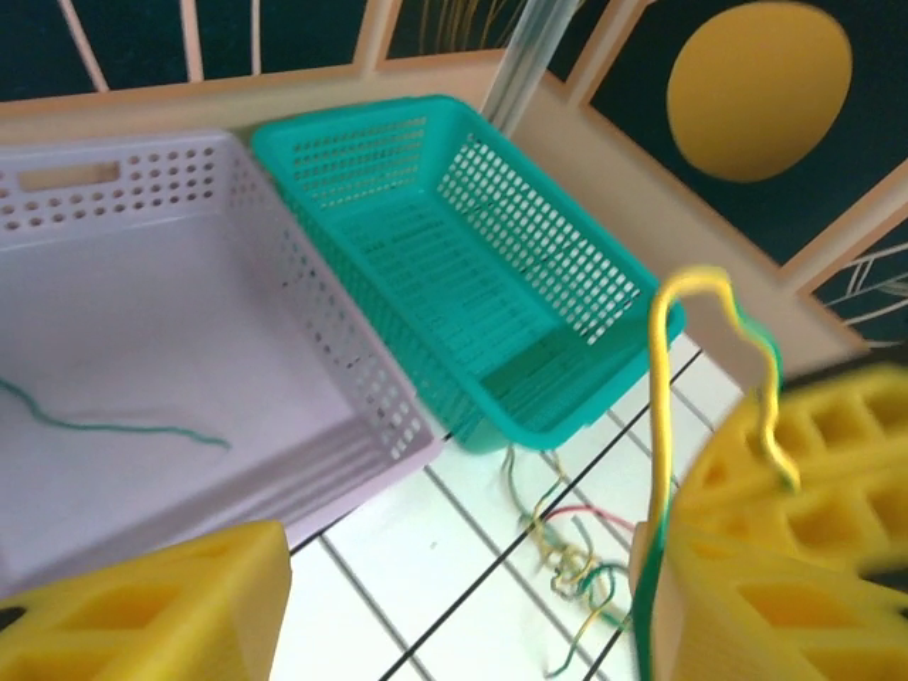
- Question for the scene: gripper goes 8 inches ahead in its facing direction — is the perforated plastic lilac basket located at <168, 297> still beyond it?
A. No B. Yes
- B
- Relative to my fingertips, how far to the side is the perforated plastic lilac basket located at <168, 297>?
A. left: 9.2 inches B. right: 9.2 inches
- A
